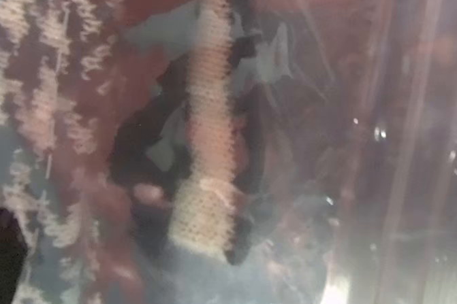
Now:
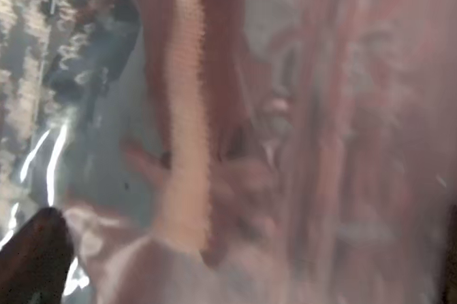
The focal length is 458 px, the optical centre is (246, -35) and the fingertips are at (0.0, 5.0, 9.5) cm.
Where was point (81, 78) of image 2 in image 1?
[103, 89]
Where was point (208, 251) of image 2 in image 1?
[231, 250]
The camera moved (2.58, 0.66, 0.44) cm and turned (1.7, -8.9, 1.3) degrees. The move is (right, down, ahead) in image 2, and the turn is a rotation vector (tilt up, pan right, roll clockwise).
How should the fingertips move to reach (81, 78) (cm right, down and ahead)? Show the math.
Match in image 1: (103, 89)
Lens distortion: small
With the camera's turn undone = (103, 89) rotated by (-1.7, 8.9, -1.3) degrees = (180, 101)
Parallax in x = 180 - 81 = 99 px
Pixels from centre = 180 - 246 = -66 px
Depth = (focal length × move right - pixels from centre × move ahead) / parallax = (458 × 2.58 - (-66) × 0.44) / 99 = (1181.64 - (-29.04)) / 99 = 1210.68 / 99 = 12.2 cm
Right of the camera ≈ -4.4 cm
Down from the camera ≈ 2.8 cm
From the fingertips = (right, down, depth) - fingertips = (-4.4, 2.8, 12.2) - (0.0, 5.0, 9.5) = (-4.4, -2.2, 2.7) cm
Between the fingers? no
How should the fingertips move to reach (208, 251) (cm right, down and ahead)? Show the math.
Match in image 1: (231, 250)
Lens distortion: small
With the camera's turn undone = (231, 250) rotated by (-1.7, 8.9, -1.3) degrees = (310, 271)
Parallax in x = 310 - 208 = 102 px
Pixels from centre = 310 - 246 = 64 px
Depth = (focal length × move right - pixels from centre × move ahead) / parallax = (458 × 2.58 - 64 × 0.44) / 102 = (1181.64 - 28.16) / 102 = 1153.48 / 102 = 11.3 cm
Right of the camera ≈ -0.9 cm
Down from the camera ≈ 6.6 cm
From the fingertips = (right, down, depth) - fingertips = (-0.9, 6.6, 11.3) - (0.0, 5.0, 9.5) = (-0.9, 1.6, 1.8) cm
Between the fingers? no
